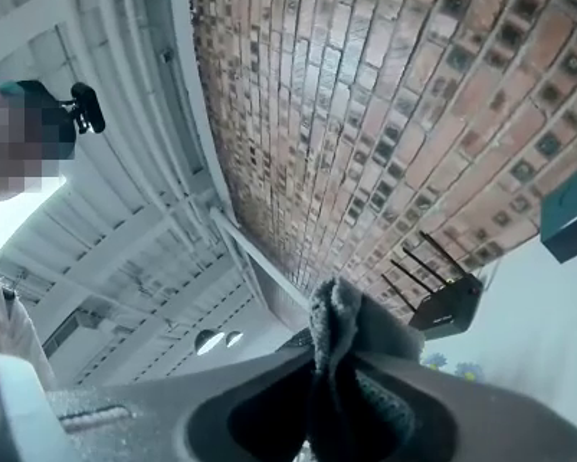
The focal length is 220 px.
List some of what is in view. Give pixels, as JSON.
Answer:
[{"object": "cloth", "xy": [334, 331]}]

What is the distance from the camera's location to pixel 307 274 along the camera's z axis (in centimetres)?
172.4

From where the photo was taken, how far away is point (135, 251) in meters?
1.962

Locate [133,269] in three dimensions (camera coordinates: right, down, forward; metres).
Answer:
(-1.908, 0.446, 2.446)

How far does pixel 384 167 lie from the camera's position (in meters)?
0.594

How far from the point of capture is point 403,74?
393mm

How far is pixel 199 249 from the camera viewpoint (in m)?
2.818

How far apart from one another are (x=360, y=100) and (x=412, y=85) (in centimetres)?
15.5

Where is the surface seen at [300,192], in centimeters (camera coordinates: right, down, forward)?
(5.3, -18.8, 105.2)

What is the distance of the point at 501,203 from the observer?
0.365 m

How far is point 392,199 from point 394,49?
425 millimetres

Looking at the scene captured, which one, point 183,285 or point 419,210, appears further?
point 183,285

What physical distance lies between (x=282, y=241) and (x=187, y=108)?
4.707ft

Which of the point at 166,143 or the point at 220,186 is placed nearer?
the point at 166,143

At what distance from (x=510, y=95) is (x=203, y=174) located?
247.3 cm

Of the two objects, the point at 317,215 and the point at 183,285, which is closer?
the point at 317,215

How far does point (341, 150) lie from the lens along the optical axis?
0.689 meters

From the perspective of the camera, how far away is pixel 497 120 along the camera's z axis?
0.290 metres
